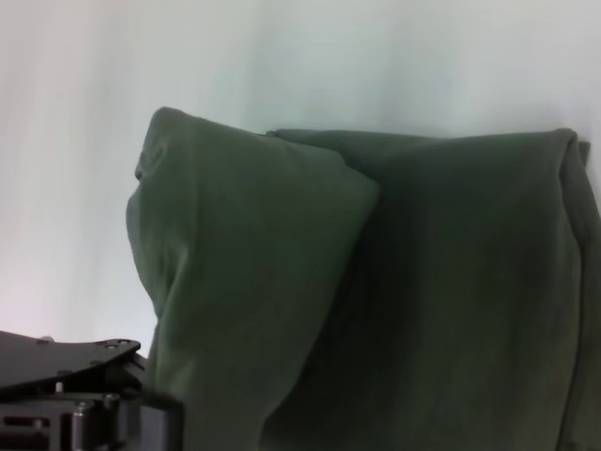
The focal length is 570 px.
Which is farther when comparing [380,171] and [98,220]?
[98,220]

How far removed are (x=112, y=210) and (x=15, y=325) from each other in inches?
8.49

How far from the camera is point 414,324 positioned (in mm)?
322

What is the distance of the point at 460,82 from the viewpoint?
1.083 feet

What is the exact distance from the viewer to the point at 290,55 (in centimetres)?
41.6

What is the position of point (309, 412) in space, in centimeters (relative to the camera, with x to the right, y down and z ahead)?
(0.2, 10.9, 33.6)

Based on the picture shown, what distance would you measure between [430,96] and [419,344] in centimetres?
14.6

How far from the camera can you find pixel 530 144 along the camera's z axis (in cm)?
29.3

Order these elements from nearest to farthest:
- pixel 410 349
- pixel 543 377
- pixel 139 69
pixel 543 377, pixel 410 349, pixel 139 69

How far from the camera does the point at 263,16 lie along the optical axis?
0.439 m

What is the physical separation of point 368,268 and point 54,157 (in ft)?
1.428

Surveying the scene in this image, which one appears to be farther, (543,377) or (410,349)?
(410,349)

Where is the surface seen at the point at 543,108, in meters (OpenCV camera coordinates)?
(0.123, -0.062, 0.300)

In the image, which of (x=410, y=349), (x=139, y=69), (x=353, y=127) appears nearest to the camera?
(x=410, y=349)

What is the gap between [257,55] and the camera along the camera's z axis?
0.438 metres

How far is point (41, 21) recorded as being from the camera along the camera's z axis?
68.5 cm

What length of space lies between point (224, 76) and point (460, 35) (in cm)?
20.0

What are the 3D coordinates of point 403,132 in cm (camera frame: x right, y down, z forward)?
(5.9, -5.8, 34.9)

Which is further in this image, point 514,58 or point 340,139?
point 340,139

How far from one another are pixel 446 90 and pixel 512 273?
115 mm

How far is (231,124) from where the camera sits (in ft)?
1.477

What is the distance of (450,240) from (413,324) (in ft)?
0.171

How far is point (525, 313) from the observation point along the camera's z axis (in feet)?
0.940
